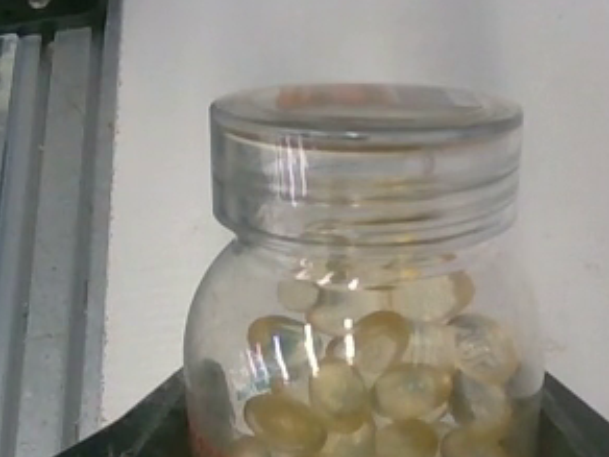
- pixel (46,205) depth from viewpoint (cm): 43.0
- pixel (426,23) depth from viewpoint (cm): 43.1
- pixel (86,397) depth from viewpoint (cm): 37.5
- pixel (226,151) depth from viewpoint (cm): 9.8
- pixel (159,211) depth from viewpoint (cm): 41.0
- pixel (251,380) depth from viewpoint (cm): 9.9
